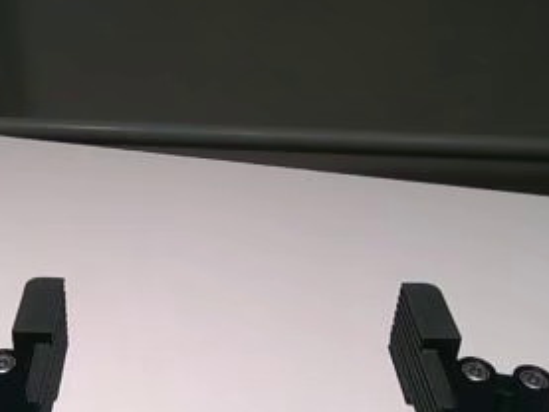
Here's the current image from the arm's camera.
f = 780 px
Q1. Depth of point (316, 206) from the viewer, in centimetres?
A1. 43.1 centimetres.

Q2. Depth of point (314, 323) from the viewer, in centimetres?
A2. 34.5 centimetres.

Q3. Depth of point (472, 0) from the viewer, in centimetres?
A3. 90.5 centimetres.

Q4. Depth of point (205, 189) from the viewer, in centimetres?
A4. 44.1 centimetres.

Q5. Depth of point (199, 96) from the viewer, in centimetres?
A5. 96.1 centimetres.

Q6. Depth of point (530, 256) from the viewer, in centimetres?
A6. 40.2 centimetres.

